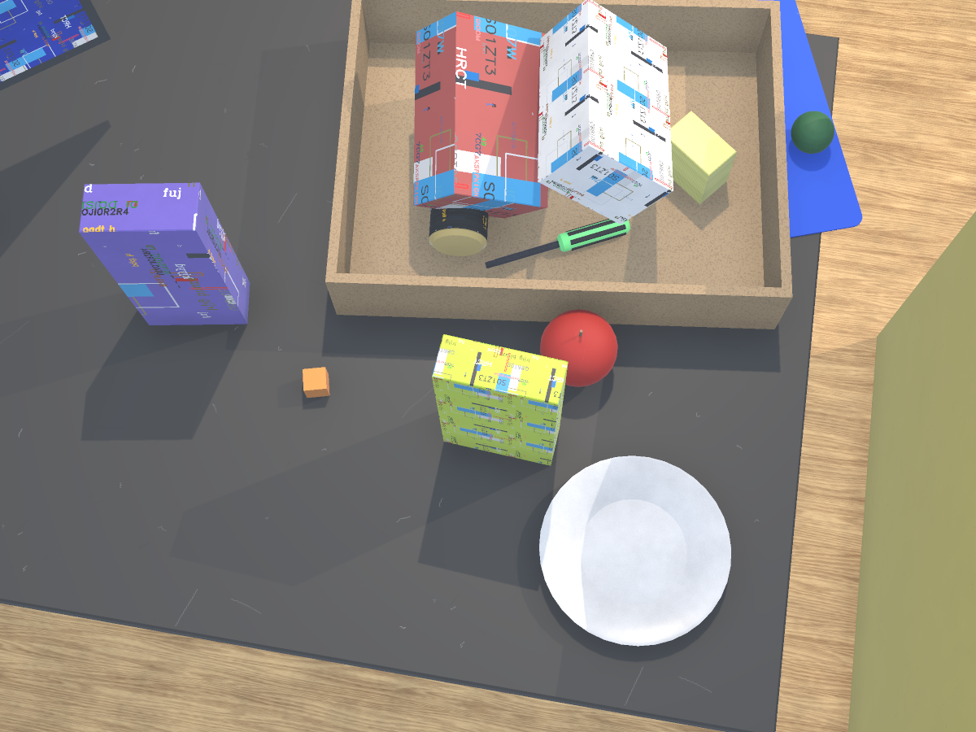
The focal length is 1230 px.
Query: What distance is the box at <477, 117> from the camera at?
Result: Looks like 1.057 m.
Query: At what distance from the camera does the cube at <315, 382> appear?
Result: Around 1.088 m.
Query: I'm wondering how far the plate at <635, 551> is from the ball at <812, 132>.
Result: Looks like 0.425 m.
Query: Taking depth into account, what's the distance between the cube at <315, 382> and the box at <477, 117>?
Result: Around 0.272 m, point to point.
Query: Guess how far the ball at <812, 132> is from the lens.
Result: Somewhere near 1.143 m.
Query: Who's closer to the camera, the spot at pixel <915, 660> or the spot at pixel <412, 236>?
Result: Should be the spot at pixel <412, 236>.
